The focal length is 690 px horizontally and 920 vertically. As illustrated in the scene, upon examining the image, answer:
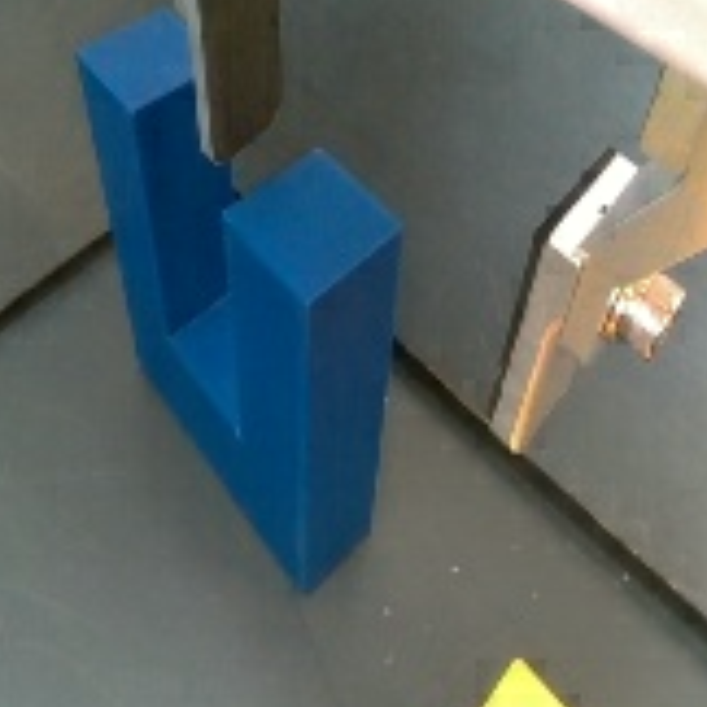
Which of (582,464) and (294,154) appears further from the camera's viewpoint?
(294,154)

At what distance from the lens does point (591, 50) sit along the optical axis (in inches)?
9.52

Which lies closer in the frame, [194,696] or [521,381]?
[521,381]

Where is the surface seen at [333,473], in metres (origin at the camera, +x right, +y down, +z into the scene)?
(-0.006, 0.025, 0.190)

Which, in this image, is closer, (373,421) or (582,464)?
(373,421)

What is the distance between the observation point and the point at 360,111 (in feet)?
0.918

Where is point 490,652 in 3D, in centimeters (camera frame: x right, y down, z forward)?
(4.3, 7.0, 21.2)

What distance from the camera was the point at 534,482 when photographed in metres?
0.246

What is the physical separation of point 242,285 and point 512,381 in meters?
0.069

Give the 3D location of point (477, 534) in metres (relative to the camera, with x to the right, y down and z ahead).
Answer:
(0.042, 0.047, 0.234)

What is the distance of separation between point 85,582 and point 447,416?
0.135 m

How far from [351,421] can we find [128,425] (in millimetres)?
104

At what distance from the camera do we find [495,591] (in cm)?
22.4

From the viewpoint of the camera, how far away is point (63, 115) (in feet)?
0.914

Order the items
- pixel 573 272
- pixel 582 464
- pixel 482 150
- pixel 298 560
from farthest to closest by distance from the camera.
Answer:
pixel 482 150 > pixel 582 464 > pixel 298 560 > pixel 573 272

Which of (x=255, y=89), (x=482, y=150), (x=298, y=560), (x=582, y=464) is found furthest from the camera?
(x=482, y=150)

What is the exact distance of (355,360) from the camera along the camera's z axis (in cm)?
16.9

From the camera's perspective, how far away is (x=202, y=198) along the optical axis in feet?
0.679

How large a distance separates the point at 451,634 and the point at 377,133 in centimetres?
14.7

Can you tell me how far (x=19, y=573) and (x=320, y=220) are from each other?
13.8 centimetres

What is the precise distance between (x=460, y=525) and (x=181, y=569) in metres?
0.095

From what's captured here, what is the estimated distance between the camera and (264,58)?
0.470 feet

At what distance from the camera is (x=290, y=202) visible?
0.160 meters
